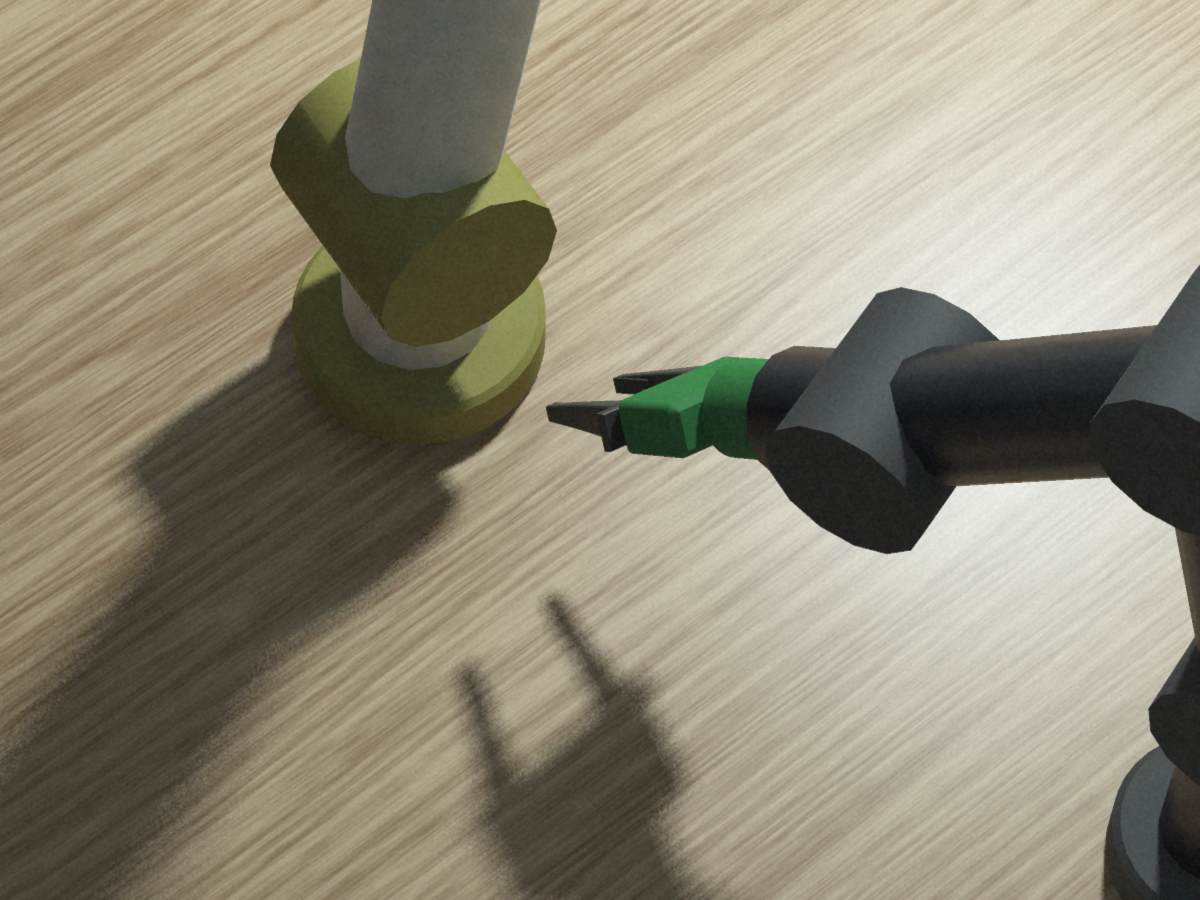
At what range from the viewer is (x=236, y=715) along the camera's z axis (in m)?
2.01

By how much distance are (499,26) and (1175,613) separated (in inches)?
20.11

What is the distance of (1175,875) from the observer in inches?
75.87

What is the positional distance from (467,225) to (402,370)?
0.515ft

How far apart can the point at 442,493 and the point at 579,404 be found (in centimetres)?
16.5

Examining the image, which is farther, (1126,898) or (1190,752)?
(1126,898)

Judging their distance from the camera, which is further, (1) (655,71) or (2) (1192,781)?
(1) (655,71)

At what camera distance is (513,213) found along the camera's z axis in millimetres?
1970

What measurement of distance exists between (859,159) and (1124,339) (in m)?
0.56

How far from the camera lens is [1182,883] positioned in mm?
1925

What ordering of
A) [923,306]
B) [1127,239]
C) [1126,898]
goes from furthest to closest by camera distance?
1. [1127,239]
2. [1126,898]
3. [923,306]

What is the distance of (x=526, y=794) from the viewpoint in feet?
6.51

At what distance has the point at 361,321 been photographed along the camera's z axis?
6.788 ft

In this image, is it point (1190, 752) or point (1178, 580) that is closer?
point (1190, 752)

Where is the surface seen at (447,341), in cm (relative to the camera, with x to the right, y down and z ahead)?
(-8.5, -6.0, 206.9)

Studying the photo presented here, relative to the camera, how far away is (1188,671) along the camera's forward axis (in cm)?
177.8

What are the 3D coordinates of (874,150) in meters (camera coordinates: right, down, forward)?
(0.163, -0.178, 2.214)

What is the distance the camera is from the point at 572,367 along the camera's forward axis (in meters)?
2.13

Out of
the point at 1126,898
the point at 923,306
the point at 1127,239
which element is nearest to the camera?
the point at 923,306

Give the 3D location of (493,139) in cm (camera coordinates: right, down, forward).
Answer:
(-5.6, -16.2, 194.2)

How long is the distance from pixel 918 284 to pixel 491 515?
0.29 metres

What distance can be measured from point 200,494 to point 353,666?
0.14m

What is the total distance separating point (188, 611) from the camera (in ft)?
6.70
